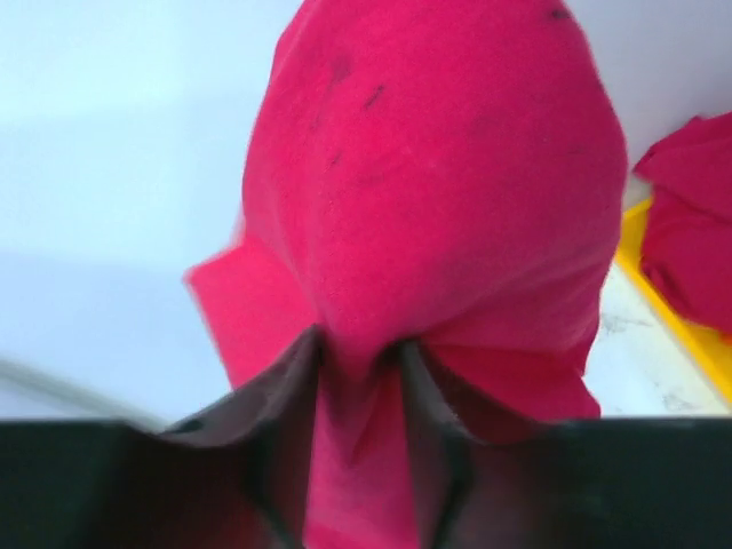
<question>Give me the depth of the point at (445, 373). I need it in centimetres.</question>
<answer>The depth is 10.4 cm.</answer>
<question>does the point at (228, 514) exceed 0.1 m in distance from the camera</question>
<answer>No</answer>
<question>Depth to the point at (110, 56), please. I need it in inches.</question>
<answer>It's 15.9 in away.</answer>
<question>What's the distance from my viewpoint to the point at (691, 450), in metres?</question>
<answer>It's 0.032 m away.</answer>
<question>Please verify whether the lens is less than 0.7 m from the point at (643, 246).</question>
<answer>Yes</answer>
